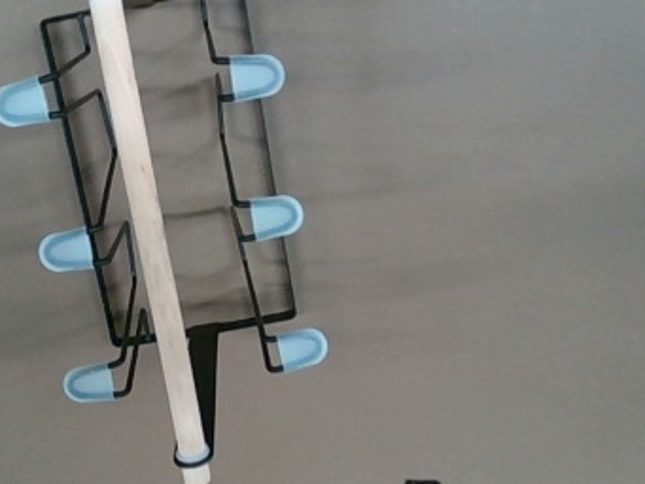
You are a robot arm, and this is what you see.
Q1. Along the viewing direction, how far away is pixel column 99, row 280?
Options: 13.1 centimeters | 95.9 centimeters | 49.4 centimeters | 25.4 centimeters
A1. 49.4 centimeters

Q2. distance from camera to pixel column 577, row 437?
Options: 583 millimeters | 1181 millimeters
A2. 583 millimeters

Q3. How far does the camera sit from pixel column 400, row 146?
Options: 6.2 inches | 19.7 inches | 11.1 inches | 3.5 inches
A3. 19.7 inches

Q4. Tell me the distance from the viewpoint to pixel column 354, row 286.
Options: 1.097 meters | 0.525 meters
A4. 0.525 meters

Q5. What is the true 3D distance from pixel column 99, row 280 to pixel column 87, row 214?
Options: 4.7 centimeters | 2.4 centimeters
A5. 4.7 centimeters

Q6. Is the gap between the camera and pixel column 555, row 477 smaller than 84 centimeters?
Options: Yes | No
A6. Yes

